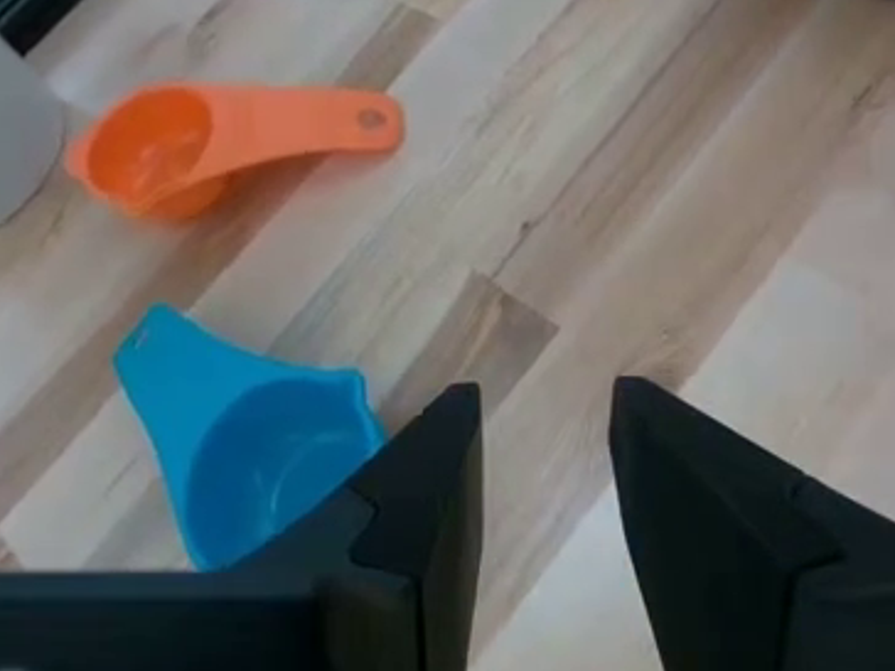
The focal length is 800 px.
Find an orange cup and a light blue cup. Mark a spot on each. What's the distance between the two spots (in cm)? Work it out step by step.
Orange cup: at (185, 133), depth ≈ 34.5 cm
Light blue cup: at (261, 428), depth ≈ 25.7 cm
Difference across the image ≈ 12.5 cm
Depth difference = 34.5 − 25.7 = 8.8 cm
Total distance = √(difference across the image² + depth difference²) = √(12.5² + 8.8²) = 15.3 cm
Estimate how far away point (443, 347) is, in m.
0.273
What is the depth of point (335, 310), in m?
0.294
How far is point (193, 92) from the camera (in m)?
0.329
